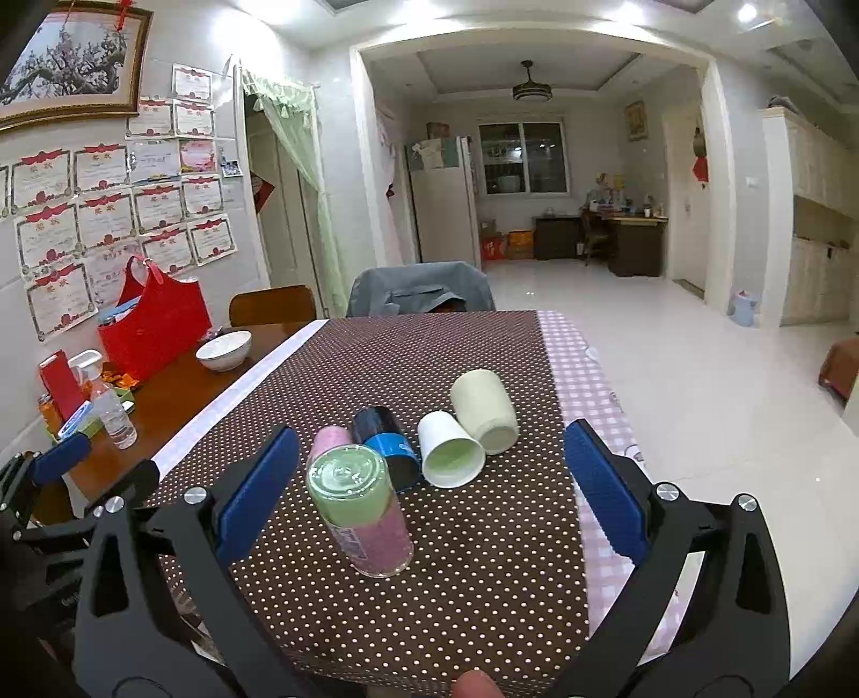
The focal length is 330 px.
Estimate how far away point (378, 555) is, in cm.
24.0
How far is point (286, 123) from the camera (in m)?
1.717
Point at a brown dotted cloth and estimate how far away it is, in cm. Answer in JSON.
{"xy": [490, 595], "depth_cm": 22.8}
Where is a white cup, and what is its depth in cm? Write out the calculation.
Location: (451, 456)
Edges: (421, 452), (481, 445)
Apparent size = sqrt((481 - 421)**2 + (452 - 445)**2) = 60 px
Actual size ~ 6.9 cm
Depth = focal length * actual size / apparent size = 330 * 6.9 / 60 = 38.0 cm
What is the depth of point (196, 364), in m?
0.797
